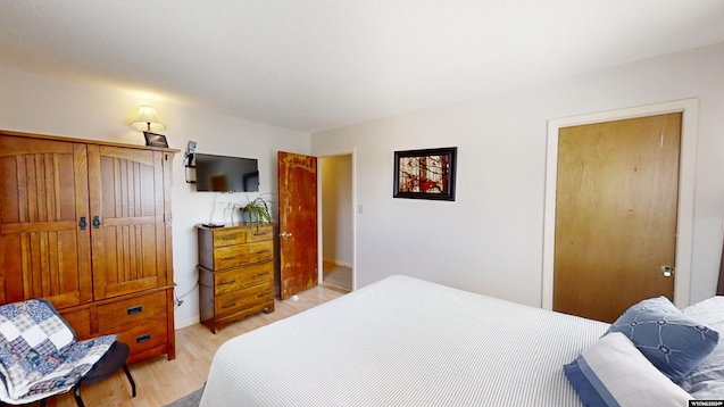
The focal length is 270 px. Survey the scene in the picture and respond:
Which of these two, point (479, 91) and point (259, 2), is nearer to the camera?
point (259, 2)

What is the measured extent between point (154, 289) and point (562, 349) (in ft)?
9.05

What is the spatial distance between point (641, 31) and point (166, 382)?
3838 millimetres

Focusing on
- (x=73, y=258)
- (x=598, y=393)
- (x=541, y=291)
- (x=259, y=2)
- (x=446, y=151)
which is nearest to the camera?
(x=598, y=393)

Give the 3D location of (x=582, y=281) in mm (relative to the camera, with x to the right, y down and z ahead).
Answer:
(1766, 623, 2160)

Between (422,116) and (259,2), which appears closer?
(259,2)

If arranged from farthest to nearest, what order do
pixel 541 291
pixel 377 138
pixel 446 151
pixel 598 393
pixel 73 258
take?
1. pixel 377 138
2. pixel 446 151
3. pixel 541 291
4. pixel 73 258
5. pixel 598 393

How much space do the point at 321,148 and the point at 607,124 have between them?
10.4 ft

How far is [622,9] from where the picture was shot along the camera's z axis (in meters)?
1.33

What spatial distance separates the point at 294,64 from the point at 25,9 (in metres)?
1.31

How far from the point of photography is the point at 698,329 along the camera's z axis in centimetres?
84

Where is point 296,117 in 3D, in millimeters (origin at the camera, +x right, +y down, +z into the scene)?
(-793, -1031, 3233)

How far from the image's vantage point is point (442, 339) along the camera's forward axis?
1307 mm

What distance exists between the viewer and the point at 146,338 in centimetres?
216

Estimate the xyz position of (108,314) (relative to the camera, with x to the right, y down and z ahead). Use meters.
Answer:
(-1.87, 0.81, 1.99)

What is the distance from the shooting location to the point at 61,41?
5.27 feet

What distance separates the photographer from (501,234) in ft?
8.13

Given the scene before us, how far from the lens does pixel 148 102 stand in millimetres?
2597

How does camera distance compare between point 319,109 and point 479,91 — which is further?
point 319,109

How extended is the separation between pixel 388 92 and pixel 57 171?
2.48m

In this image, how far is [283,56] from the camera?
1780 millimetres

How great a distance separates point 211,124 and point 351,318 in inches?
107

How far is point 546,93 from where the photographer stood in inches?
87.7
